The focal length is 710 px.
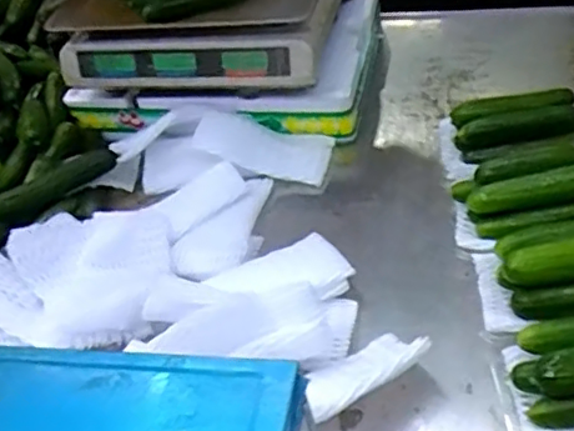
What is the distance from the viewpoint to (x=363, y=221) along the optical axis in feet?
2.629

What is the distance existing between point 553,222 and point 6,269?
56.4 cm

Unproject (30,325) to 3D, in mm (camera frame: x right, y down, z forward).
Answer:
(-254, 109, 716)

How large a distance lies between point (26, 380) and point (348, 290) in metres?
0.324

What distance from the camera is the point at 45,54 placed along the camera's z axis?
1037mm

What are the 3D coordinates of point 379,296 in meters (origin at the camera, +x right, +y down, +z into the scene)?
(0.094, 0.081, 0.712)

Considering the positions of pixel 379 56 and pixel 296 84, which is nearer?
pixel 296 84

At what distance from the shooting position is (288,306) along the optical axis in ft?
2.031

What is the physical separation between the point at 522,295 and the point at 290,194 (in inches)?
12.10

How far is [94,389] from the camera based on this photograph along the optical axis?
0.480m

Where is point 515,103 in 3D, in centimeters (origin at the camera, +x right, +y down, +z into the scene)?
(25.7, -12.6, 78.6)

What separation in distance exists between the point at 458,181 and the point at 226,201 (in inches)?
10.25

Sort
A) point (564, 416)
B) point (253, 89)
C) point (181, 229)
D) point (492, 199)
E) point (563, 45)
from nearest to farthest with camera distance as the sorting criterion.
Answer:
point (564, 416)
point (492, 199)
point (181, 229)
point (253, 89)
point (563, 45)

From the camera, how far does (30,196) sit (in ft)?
2.736

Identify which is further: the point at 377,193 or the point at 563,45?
the point at 563,45

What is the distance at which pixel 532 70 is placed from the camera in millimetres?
935

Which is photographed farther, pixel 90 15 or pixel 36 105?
pixel 36 105

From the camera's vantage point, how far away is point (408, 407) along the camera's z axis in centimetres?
62.4

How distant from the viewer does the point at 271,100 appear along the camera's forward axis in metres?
0.868

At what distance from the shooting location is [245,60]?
32.76 inches

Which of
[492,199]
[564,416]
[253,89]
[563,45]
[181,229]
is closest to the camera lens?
[564,416]

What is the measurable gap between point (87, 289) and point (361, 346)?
0.930 feet

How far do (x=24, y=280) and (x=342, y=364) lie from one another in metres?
0.345
